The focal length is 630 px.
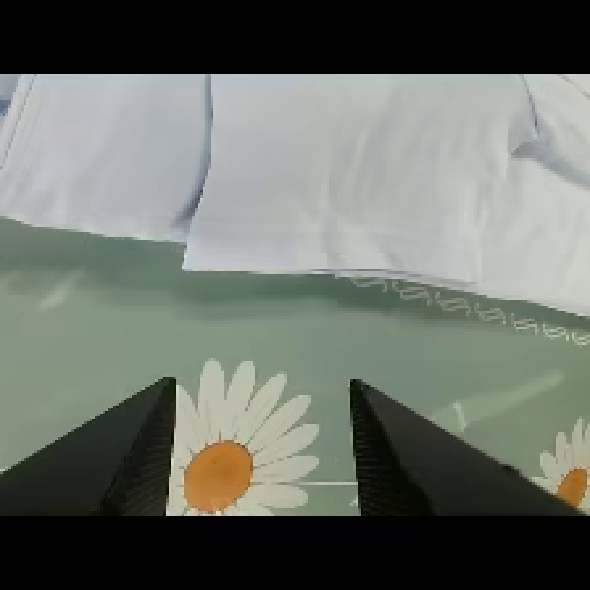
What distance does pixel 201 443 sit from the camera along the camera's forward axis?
1.004ft

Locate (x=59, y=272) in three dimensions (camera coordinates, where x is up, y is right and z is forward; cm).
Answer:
(1.3, -8.7, 25.5)

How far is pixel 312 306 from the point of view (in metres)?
0.324

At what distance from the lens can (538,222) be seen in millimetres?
398

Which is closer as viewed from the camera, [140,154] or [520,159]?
[140,154]

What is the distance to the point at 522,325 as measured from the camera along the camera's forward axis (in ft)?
1.360

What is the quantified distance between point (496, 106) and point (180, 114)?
7.55 inches

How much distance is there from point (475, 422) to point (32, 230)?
11.70 inches

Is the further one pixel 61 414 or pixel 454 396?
pixel 454 396

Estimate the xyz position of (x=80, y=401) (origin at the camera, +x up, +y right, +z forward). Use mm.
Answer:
(-41, -83, 271)

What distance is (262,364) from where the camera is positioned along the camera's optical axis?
0.315m

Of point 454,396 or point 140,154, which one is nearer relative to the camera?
point 140,154

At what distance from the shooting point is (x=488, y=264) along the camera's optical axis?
1.257 feet

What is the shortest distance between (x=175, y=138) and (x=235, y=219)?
0.046 metres

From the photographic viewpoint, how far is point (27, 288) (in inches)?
9.86

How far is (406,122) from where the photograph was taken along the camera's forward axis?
330 millimetres

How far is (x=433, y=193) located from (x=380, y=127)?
52mm

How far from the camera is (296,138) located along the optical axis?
11.74 inches

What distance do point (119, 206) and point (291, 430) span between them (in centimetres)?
14.8

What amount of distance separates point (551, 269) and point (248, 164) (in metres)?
0.237

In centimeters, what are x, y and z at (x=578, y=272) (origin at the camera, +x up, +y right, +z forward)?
(2.2, 20.7, 43.2)
